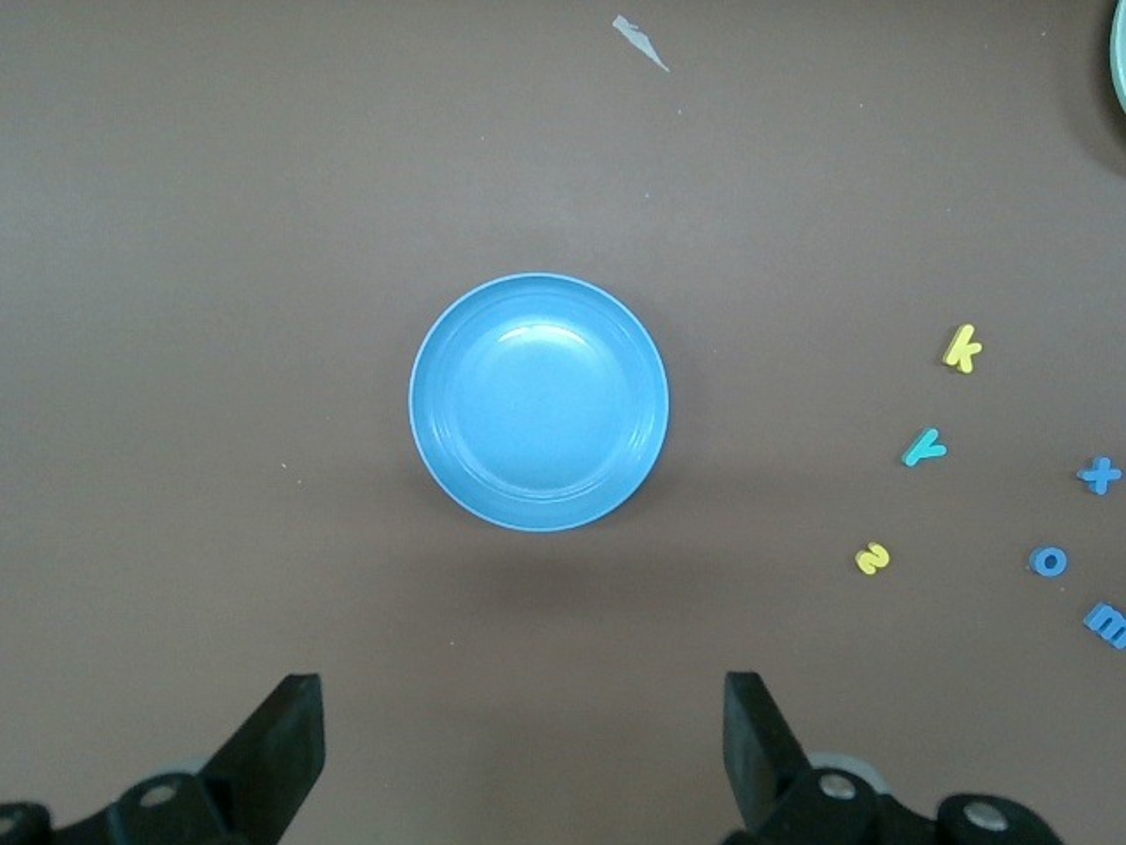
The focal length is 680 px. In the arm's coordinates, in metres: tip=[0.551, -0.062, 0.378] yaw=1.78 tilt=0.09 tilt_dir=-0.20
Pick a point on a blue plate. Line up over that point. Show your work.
Blue plate: pixel (537, 379)
Where the gripper would land: (572, 426)
Gap right in the picture: about -0.027 m
Gap up in the picture: about 0.037 m
Picture right, in the arm's axes = (cos(yaw), sin(yaw)) = (cos(1.78), sin(1.78)) = (-0.208, 0.978)
Picture up, in the arm's axes = (-sin(yaw), cos(yaw)) = (-0.978, -0.208)
Move = gap right * picture right + gap up * picture up = -0.027 * (-0.208, 0.978) + 0.037 * (-0.978, -0.208) = (-0.031, -0.034) m
Target = tip + move = (0.551, -0.062) + (-0.031, -0.034) = (0.520, -0.096) m
Length of the move = sqrt((-0.031)^2 + (-0.034)^2) = 0.046 m
Already lined up (within 0.02 m)? 0.046 >= 0.02, so no
